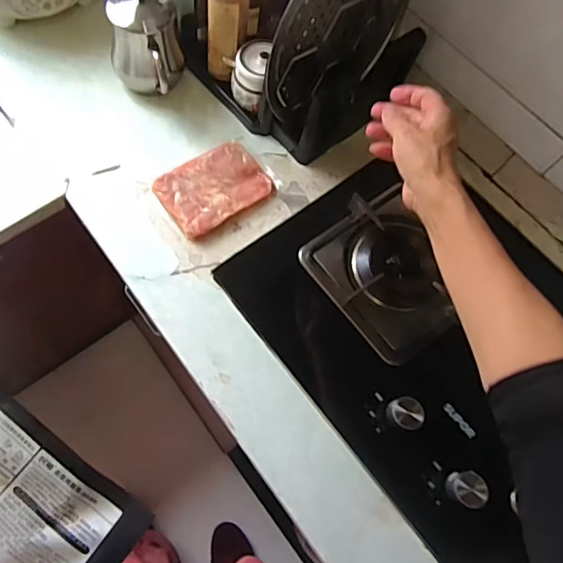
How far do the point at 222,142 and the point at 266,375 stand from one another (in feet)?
1.231

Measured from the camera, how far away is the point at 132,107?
2.580ft

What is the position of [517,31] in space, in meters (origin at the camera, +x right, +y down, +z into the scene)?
(0.307, -0.331, 0.673)

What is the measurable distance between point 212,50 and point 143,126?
166 millimetres

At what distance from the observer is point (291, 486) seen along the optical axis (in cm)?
62.3

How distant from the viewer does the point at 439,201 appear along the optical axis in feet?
1.445

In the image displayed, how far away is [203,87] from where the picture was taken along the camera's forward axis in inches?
33.67

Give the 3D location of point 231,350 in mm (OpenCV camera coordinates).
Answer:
(-71, 94, 663)

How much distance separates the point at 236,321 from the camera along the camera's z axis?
2.215 ft

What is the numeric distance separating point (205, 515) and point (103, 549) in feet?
3.075

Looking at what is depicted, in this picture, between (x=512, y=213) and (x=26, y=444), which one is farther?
(x=512, y=213)

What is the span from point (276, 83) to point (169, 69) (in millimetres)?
234

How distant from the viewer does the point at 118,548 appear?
40.9 centimetres

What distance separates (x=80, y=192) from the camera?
71.1 cm

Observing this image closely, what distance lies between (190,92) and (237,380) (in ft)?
1.697

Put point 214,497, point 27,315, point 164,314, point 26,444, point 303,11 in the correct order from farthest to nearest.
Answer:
1. point 214,497
2. point 27,315
3. point 164,314
4. point 303,11
5. point 26,444

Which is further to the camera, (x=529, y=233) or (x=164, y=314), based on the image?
(x=529, y=233)

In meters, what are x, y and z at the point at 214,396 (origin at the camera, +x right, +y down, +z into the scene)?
(-0.092, 0.152, 0.643)

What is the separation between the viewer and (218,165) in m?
0.752

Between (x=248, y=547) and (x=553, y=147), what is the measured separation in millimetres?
1089

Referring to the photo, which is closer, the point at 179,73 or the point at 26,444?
the point at 26,444

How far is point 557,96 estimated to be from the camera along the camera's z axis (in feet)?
2.220

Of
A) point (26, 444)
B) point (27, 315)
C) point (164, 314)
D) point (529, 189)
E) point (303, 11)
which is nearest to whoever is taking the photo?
point (26, 444)
